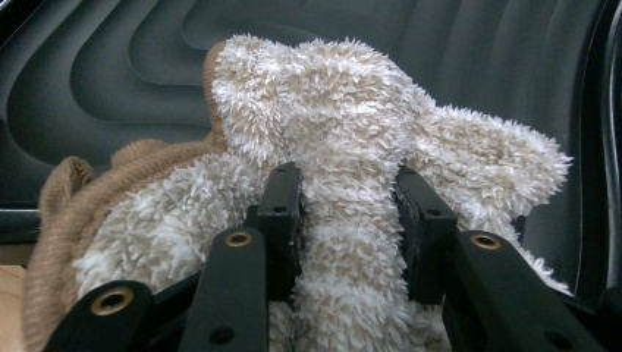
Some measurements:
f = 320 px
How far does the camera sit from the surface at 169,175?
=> approximately 11 cm
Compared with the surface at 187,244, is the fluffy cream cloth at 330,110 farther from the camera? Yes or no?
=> yes
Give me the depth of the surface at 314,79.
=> approximately 13 cm
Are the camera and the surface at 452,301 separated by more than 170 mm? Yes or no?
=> no
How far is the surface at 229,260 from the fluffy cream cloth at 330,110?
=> approximately 7 cm
